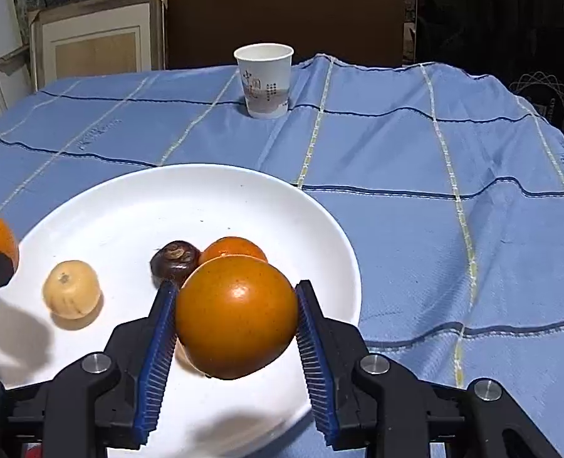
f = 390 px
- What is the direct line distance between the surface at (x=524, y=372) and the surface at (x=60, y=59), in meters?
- 1.650 m.
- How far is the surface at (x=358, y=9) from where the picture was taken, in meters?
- 1.097 m.
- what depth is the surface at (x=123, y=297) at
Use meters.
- 0.262 m.
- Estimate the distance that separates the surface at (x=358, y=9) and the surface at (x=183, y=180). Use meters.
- 1.074 m.
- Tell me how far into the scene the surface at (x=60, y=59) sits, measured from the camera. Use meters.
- 1.241 m.
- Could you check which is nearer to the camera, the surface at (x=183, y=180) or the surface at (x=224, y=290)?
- The surface at (x=224, y=290).
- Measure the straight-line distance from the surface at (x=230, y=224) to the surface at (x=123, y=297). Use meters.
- 0.106 m.
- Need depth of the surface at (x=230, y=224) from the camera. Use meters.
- 0.316 m.
